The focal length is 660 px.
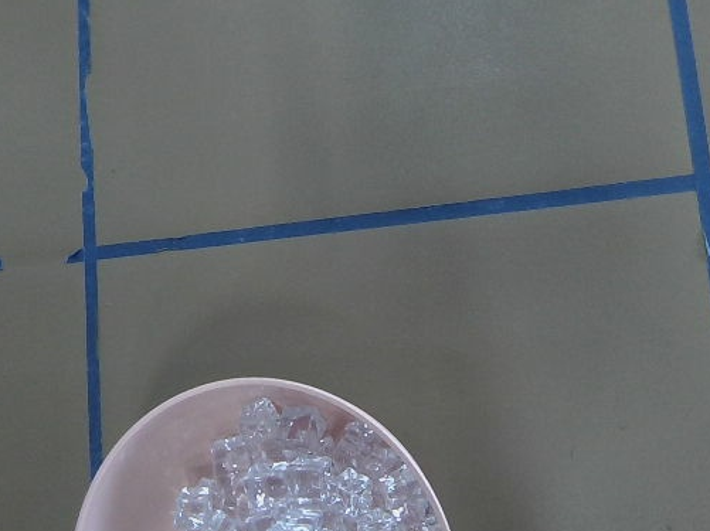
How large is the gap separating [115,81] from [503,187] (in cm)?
28.9

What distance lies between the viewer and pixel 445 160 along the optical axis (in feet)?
1.386

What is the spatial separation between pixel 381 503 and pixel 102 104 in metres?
0.338

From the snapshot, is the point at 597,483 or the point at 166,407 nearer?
the point at 166,407

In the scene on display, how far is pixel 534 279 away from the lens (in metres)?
0.406

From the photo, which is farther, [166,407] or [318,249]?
[318,249]

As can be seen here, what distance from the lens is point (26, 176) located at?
485 millimetres

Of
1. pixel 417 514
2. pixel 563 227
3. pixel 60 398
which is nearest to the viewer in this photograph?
pixel 417 514

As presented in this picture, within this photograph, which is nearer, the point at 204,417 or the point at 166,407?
the point at 166,407

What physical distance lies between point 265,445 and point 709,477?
25.7cm

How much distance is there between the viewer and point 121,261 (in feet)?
1.523

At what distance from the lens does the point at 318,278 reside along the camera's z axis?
43.4 centimetres

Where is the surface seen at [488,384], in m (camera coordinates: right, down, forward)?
(0.082, 0.074, 0.408)

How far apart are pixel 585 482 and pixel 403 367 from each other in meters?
0.127

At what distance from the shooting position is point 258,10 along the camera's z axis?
45.6 centimetres

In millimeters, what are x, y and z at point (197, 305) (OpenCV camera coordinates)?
(-108, 27, 450)

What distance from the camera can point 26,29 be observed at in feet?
1.622

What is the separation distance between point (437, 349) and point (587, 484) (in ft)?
0.387

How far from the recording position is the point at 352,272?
0.430m

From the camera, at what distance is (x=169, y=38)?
469 mm

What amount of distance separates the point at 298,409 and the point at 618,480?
0.193 meters

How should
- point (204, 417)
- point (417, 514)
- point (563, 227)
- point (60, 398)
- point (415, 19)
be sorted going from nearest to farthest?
point (417, 514) → point (204, 417) → point (563, 227) → point (415, 19) → point (60, 398)

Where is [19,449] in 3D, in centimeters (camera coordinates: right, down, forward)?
(-23.9, 13.1, 47.0)
